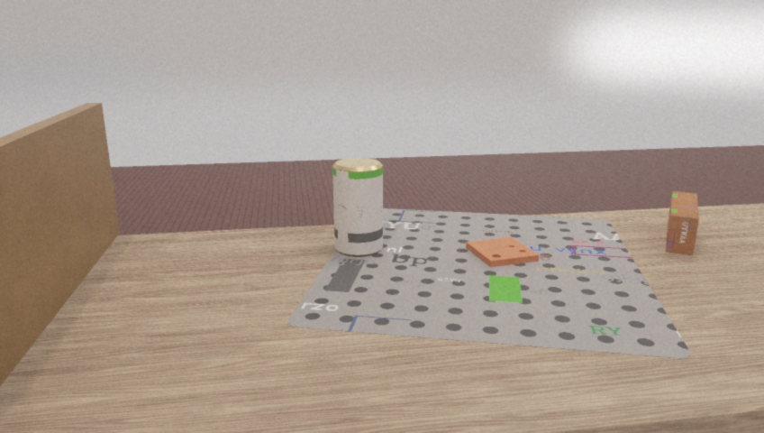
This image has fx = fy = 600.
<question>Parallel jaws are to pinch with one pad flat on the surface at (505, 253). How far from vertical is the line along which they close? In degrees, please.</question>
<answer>~1°</answer>
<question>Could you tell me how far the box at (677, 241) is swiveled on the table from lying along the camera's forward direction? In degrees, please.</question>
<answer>~25°</answer>
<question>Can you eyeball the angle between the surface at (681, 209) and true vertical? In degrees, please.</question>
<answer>~90°</answer>
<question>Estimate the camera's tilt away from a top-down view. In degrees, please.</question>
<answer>~72°</answer>
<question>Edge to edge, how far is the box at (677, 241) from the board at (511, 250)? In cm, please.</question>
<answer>~18.5 cm</answer>
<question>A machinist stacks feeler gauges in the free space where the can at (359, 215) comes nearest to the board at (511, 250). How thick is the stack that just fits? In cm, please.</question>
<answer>~11.5 cm</answer>
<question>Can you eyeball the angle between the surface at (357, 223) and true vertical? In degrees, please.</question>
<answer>~0°</answer>
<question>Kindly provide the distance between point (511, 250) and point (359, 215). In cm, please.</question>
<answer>~20.8 cm</answer>
